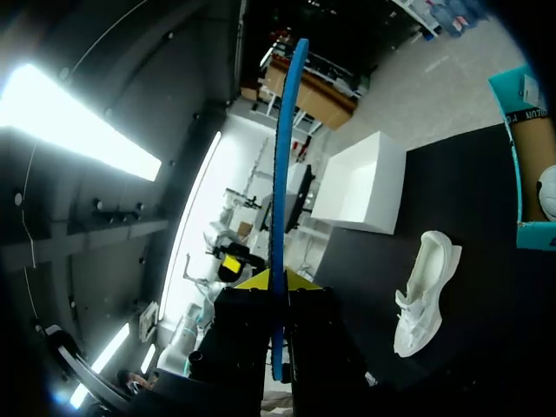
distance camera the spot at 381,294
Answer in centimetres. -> ~43.3 centimetres.
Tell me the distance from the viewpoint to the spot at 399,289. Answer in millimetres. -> ~382 millimetres.
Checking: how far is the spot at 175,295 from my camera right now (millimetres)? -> ~4211 millimetres.
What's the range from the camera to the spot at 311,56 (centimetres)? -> ~239.7 centimetres.
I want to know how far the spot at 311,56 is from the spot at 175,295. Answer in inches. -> ~257.1 inches.
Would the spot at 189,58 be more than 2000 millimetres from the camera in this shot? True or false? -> True.
